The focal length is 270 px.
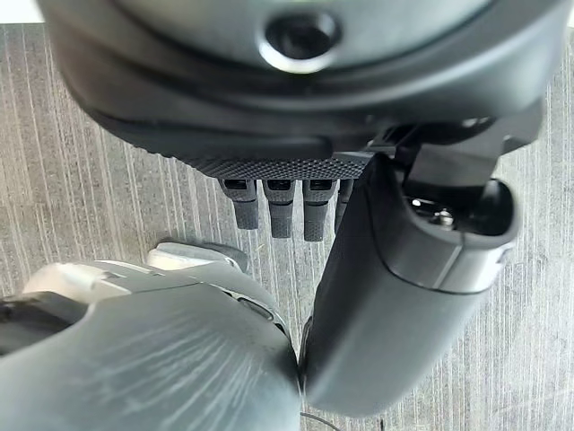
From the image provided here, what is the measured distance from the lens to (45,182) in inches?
23.35

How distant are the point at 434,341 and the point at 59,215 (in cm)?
78.5

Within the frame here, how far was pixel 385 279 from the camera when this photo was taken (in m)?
0.062

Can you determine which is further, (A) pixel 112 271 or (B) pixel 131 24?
(A) pixel 112 271

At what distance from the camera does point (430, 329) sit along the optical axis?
0.066 meters

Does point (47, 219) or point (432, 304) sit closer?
point (432, 304)

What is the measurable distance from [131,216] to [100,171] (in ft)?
0.381

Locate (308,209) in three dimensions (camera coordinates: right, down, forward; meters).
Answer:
(0.005, -0.010, 0.160)

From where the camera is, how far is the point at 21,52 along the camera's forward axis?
548 millimetres

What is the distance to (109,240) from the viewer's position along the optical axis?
2.063 feet

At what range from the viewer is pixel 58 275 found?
0.318ft

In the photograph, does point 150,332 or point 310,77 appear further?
point 150,332

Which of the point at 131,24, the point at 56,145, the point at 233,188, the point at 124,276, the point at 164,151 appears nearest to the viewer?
the point at 131,24

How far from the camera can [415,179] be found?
0.060 meters

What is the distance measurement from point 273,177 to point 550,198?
3.283 ft

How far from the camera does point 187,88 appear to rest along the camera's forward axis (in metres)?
0.050

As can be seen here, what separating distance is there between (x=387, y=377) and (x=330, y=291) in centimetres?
3.0

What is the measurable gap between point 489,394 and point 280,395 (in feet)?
3.384

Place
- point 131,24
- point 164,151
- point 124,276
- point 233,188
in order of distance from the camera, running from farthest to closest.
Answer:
point 233,188 → point 124,276 → point 164,151 → point 131,24

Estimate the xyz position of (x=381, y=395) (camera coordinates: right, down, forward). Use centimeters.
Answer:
(2.5, 5.1, 8.2)

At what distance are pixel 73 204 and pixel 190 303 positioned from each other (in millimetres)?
703

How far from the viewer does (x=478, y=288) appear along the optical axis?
0.197 feet

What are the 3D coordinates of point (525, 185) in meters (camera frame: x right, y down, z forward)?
(0.621, -0.113, 0.751)
